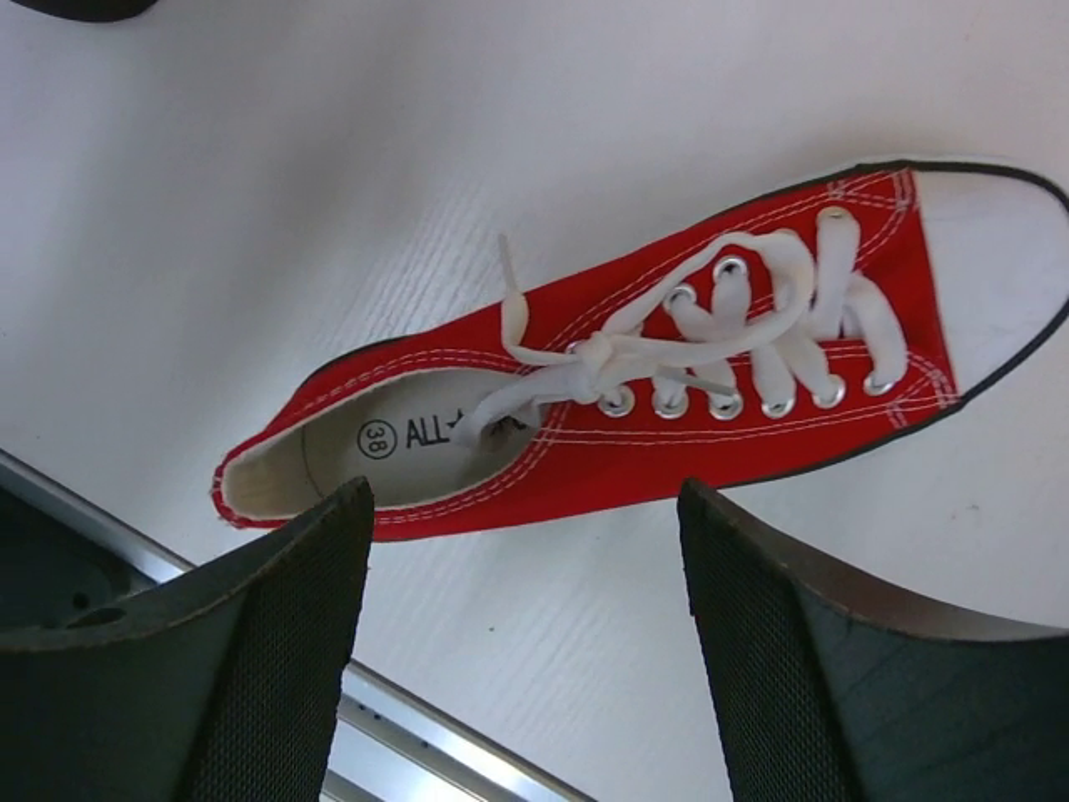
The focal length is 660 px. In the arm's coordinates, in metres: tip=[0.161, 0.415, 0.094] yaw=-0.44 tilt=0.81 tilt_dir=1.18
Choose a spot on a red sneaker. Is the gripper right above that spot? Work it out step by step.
Red sneaker: at (807, 326)
Spot straight below the gripper: (528, 475)
Gap right in the picture ≈ 0.075 m
Gap up in the picture ≈ 0.040 m
Picture right, in the arm's axes = (cos(yaw), sin(yaw)) = (cos(-0.44), sin(-0.44)) = (0.905, -0.426)
Picture up, in the arm's axes = (-sin(yaw), cos(yaw)) = (0.426, 0.905)
Move = gap right × picture right + gap up × picture up = 0.075 × (0.905, -0.426) + 0.040 × (0.426, 0.905) = (0.085, 0.004) m
New position = tip + move = (0.161, 0.415) + (0.085, 0.004) = (0.246, 0.419) m
Distance to move = √(0.085² + 0.004²) = 0.085 m
Lined up (within 0.02 m)? 0.085 ≥ 0.02, so no
